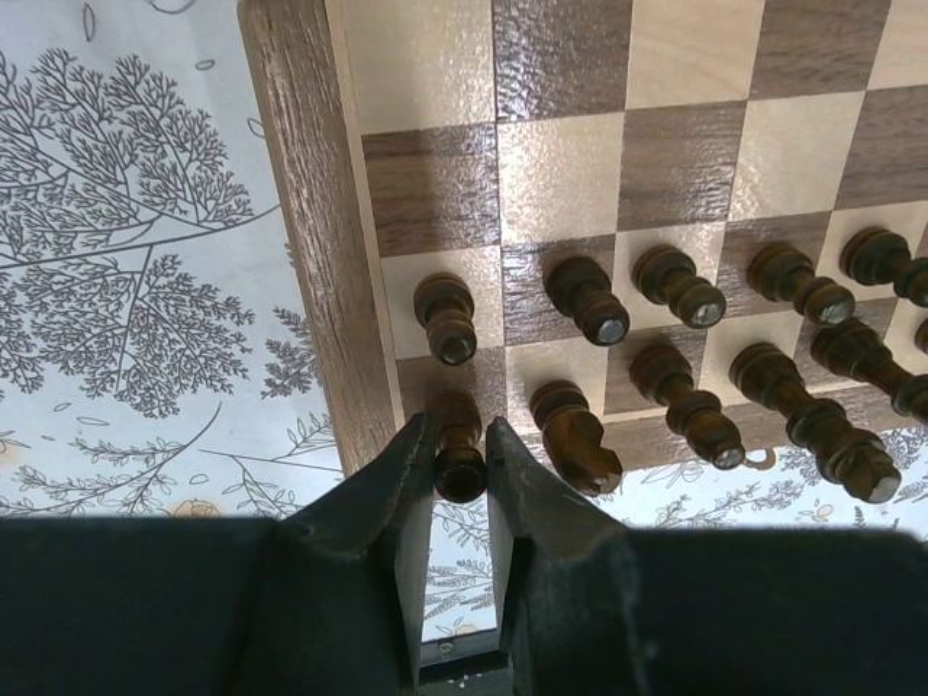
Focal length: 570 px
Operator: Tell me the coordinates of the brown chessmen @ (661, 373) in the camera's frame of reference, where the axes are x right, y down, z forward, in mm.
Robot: [56, 6, 161]
